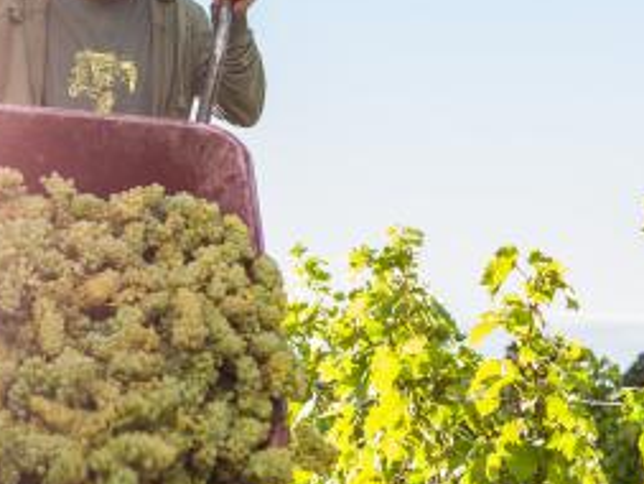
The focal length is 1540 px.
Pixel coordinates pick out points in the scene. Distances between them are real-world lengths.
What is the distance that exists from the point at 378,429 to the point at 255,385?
151 cm

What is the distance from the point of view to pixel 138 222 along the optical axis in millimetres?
2907

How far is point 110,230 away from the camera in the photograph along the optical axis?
2941mm

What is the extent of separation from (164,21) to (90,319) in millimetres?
1156

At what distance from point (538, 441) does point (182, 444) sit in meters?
1.49

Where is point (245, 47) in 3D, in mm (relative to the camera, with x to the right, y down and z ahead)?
(-182, -469, 3758)

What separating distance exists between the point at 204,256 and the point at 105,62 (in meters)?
0.97

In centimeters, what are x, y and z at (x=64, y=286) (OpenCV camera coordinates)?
(-44, 8, 274)

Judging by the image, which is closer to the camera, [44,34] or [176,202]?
[176,202]

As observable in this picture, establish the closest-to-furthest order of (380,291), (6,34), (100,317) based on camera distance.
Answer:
(100,317)
(6,34)
(380,291)

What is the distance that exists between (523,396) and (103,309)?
54.0 inches

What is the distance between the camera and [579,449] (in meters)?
3.76

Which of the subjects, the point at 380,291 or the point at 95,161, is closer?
the point at 95,161

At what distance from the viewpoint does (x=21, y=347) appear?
2707 millimetres

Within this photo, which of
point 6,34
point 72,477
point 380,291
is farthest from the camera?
point 380,291

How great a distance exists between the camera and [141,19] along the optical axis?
375 centimetres

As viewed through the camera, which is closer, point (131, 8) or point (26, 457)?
point (26, 457)

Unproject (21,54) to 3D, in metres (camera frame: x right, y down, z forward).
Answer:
(-0.69, -0.43, 3.65)

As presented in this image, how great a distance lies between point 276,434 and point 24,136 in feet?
2.70

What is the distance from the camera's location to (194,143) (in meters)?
3.19

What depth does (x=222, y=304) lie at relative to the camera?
2788mm

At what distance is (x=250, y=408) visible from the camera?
2683 mm

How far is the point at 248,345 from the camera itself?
2.80 m
